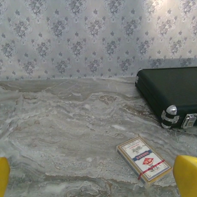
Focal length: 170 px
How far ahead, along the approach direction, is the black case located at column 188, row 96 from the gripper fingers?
Around 29.5 centimeters forward.
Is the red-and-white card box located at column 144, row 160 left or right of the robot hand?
My answer: right.
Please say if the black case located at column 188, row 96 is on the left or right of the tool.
My answer: right.
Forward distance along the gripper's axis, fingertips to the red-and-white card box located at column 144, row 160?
About 16.3 centimeters.
